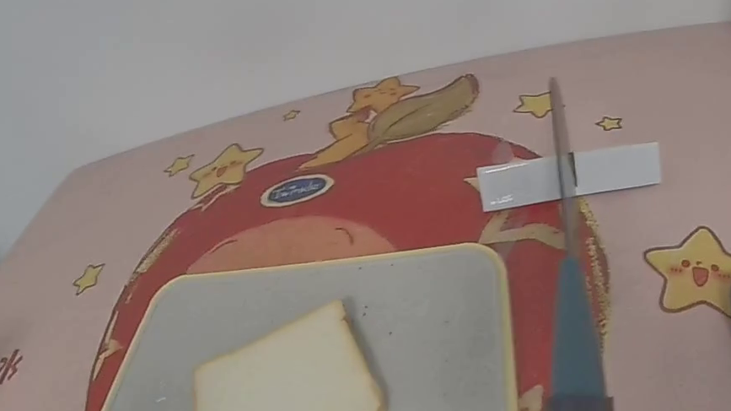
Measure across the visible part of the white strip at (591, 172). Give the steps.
Physical size ≈ 11.7 cm
Edges: (479, 191), (660, 161)
Apparent size = √((660 − 479)² + (191 − 161)²) = 183 px
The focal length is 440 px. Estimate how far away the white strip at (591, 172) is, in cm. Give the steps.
Depth = focal length × physical size ÷ apparent size = 440 × 11.7 ÷ 183 = 28.1 cm
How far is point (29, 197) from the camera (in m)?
0.59
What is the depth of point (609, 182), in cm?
26.3
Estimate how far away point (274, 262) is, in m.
0.30
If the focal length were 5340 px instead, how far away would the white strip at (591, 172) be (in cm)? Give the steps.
Depth = focal length × physical size ÷ apparent size = 5340 × 11.7 ÷ 183 = 341.4 cm
